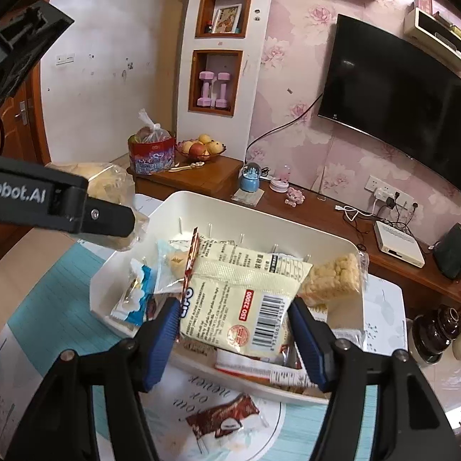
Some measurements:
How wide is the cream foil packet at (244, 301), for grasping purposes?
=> The cream foil packet at (244, 301) is roughly 56 mm across.
